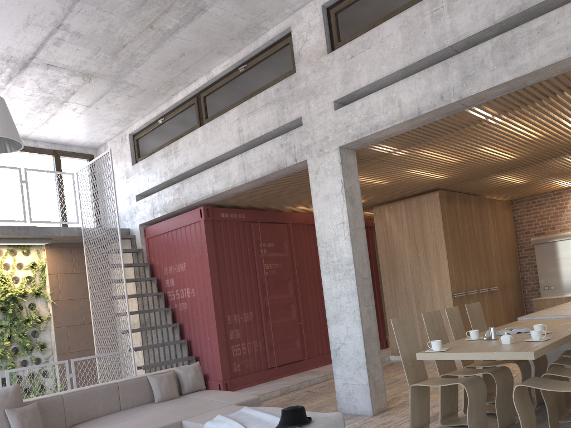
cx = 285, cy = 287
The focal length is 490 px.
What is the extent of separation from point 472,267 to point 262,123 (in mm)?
5516

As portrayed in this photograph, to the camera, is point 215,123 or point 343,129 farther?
point 215,123

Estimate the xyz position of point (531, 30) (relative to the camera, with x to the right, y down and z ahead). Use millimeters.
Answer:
(2179, -2279, 4338)

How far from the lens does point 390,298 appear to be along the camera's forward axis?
10059 millimetres

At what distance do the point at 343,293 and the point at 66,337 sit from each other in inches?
233

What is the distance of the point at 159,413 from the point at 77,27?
4756 millimetres

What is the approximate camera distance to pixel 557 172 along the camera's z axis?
30.3ft

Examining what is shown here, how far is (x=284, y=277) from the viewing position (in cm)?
919

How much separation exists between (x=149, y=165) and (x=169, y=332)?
3061 mm

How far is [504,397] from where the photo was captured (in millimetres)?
4751

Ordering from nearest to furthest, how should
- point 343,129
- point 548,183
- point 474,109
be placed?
point 474,109, point 343,129, point 548,183

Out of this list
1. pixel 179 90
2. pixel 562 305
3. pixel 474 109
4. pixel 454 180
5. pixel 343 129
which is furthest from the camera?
pixel 454 180

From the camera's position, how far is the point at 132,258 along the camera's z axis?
31.2 ft

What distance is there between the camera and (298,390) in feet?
26.2

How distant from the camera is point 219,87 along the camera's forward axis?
7511 mm

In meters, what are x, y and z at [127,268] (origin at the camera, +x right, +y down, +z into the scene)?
(-3.12, -0.37, 9.68)

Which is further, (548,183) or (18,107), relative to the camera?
(548,183)

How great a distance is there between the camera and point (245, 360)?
27.5ft

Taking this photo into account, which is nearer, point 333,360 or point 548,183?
point 333,360

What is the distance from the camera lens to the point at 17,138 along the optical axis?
396 centimetres

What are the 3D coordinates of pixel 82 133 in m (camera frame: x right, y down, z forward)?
(-3.88, -2.94, 9.33)

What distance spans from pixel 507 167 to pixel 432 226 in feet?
5.53

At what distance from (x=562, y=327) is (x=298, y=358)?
5064 mm
